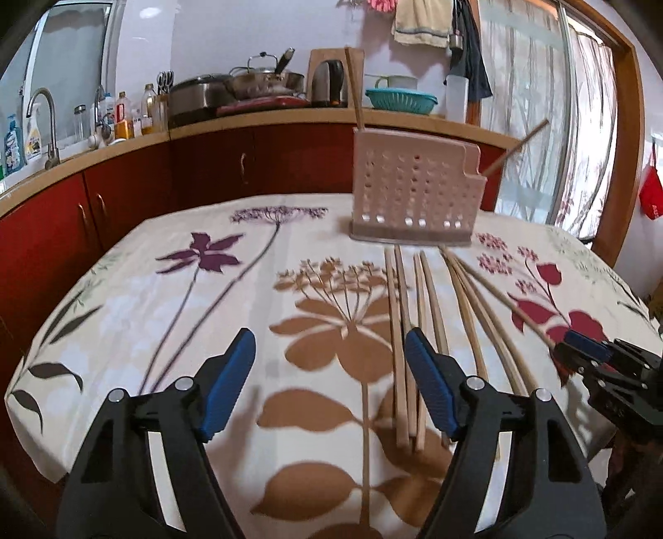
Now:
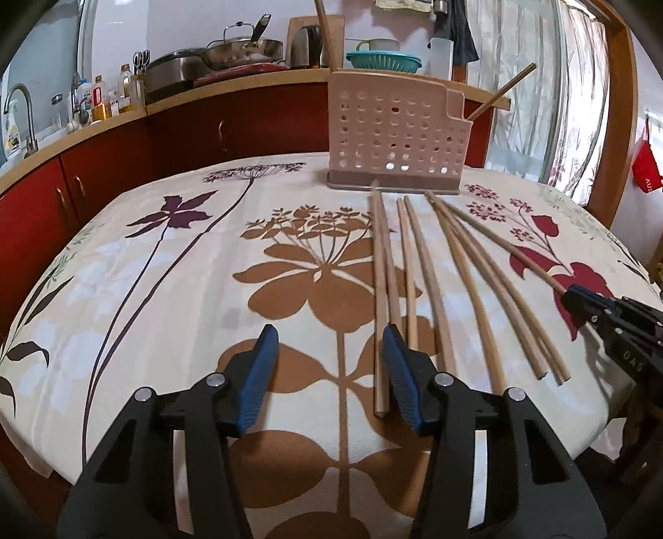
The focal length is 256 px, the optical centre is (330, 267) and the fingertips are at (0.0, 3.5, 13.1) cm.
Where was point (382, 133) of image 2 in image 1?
[403, 190]
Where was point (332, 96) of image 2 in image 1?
[358, 152]
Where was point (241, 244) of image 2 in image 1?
[273, 295]
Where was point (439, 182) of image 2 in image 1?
[453, 235]
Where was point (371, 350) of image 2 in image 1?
[391, 397]
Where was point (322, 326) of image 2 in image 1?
[349, 377]
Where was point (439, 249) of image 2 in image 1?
[449, 306]
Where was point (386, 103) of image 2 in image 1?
[408, 161]
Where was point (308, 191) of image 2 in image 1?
[332, 241]
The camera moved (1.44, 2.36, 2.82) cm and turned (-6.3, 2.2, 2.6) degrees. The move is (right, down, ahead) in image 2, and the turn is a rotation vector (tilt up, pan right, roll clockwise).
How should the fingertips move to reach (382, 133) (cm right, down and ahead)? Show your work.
Same point in image 1: (403, 190)
Lens distortion: too large to triangulate
Estimated depth: about 26.1 cm
Right of the camera: about 5.9 cm
Down from the camera: about -15.5 cm
From the fingertips = (right, down, depth) - fingertips = (5.9, -15.5, 26.1) - (0.0, 3.5, 13.1) = (5.9, -19.0, 13.0) cm
Is that point where the fingertips would close? no
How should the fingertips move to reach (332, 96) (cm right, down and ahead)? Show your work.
Same point in image 1: (358, 152)
Lens distortion: too large to triangulate
Estimated depth: about 23.8 cm
Right of the camera: about 0.2 cm
Down from the camera: about -19.0 cm
From the fingertips = (right, down, depth) - fingertips = (0.2, -19.0, 23.8) - (0.0, 3.5, 13.1) = (0.2, -22.5, 10.7) cm
Is that point where the fingertips would close? no
